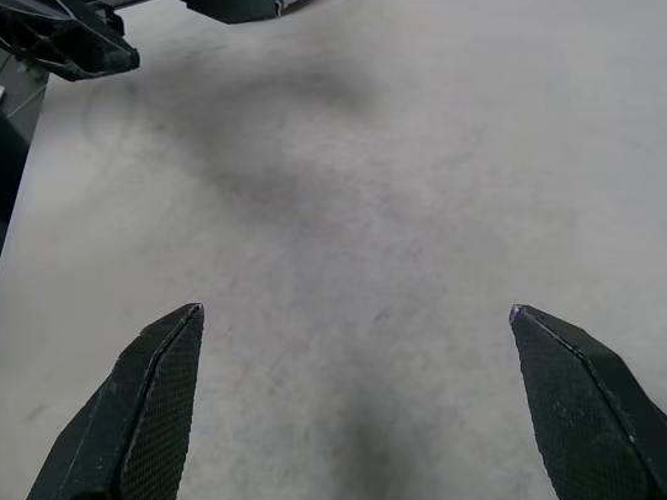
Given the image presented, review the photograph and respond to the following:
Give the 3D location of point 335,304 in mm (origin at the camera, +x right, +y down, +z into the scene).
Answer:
(1, 20, 176)

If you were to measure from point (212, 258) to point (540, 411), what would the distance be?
0.145 meters

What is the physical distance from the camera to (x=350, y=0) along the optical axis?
1.046 feet

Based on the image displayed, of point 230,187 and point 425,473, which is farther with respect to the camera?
point 230,187

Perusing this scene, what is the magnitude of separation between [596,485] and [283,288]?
0.127 metres

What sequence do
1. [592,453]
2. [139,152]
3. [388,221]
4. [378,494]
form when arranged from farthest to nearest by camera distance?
[139,152]
[388,221]
[378,494]
[592,453]

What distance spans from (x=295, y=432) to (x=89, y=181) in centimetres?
18.6

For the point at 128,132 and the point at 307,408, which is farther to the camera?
the point at 128,132

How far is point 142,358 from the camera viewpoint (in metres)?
0.078

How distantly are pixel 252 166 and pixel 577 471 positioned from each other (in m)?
0.190

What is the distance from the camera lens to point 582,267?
0.555 feet

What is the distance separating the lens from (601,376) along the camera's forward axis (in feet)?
0.251

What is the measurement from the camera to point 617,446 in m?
0.070

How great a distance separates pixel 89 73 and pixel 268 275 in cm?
9.4

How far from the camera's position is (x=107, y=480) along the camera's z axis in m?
0.059

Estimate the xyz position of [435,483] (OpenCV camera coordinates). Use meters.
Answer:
(0.028, 0.064, 0.134)

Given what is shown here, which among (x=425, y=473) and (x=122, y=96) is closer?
(x=425, y=473)

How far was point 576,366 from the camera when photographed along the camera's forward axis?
0.080m

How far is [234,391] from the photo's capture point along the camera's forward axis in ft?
0.533

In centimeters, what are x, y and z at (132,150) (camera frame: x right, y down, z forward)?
(-11.2, -5.5, 26.4)

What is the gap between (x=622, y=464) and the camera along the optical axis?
0.227 feet

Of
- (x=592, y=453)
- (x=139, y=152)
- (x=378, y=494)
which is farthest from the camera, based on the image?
(x=139, y=152)

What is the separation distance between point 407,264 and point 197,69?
206 mm
